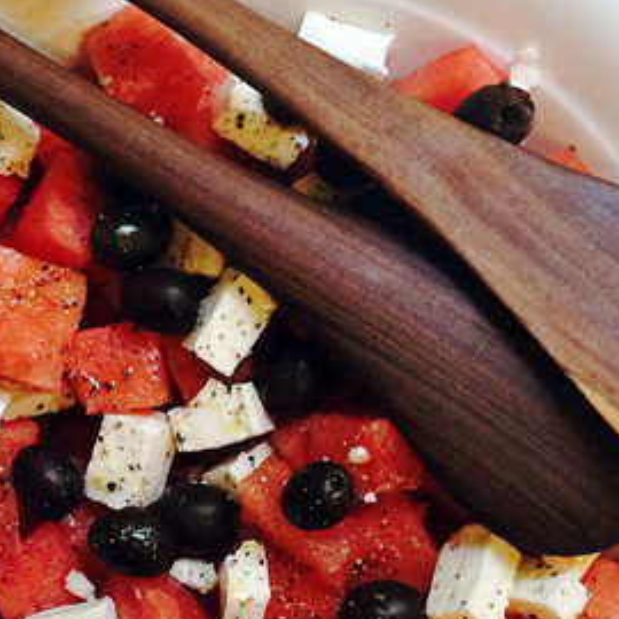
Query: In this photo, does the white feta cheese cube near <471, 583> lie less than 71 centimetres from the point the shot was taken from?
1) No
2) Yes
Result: 2
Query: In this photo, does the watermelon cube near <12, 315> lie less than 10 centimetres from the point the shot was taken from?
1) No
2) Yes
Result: 1
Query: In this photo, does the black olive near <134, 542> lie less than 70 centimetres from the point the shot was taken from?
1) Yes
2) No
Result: 1
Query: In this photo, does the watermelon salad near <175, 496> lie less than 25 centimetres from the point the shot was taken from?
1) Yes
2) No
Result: 2
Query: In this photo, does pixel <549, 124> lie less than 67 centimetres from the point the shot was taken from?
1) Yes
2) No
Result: 1
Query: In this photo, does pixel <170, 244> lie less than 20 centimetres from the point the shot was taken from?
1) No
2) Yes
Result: 1
